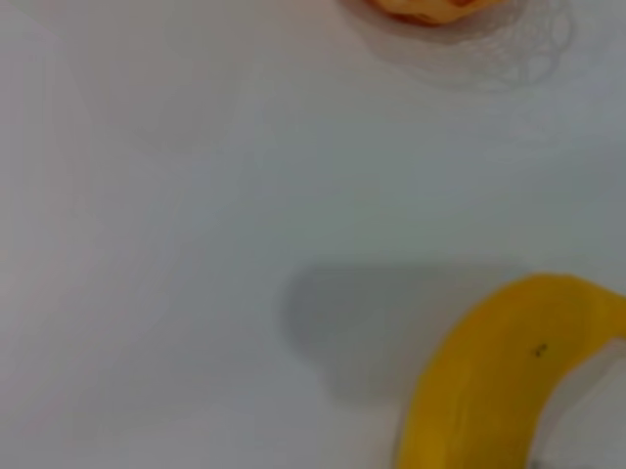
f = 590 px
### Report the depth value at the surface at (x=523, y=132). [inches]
10.4 in

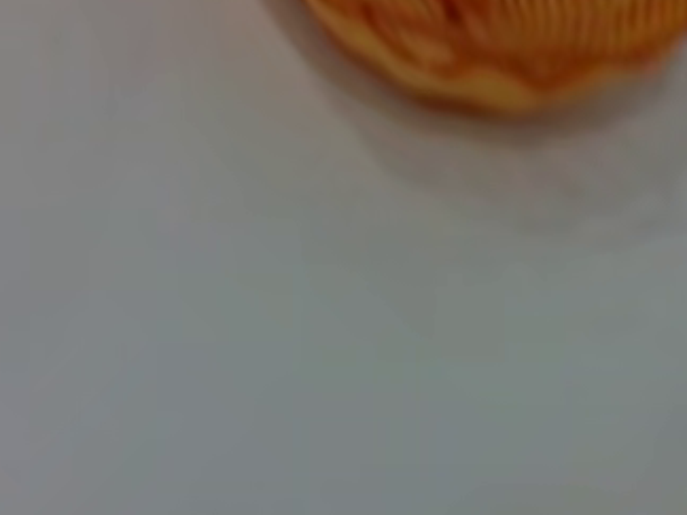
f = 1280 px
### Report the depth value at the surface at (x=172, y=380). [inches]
10.5 in

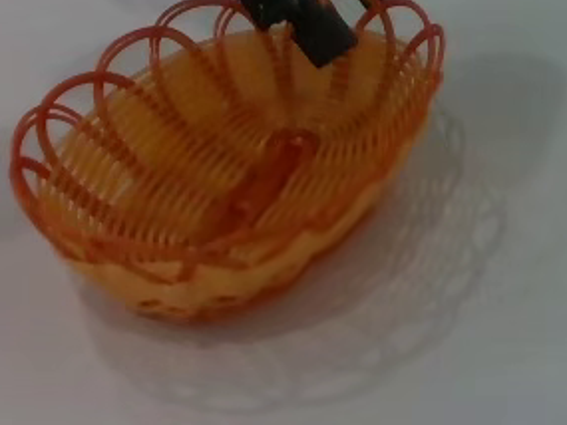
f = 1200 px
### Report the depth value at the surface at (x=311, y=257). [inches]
17.3 in

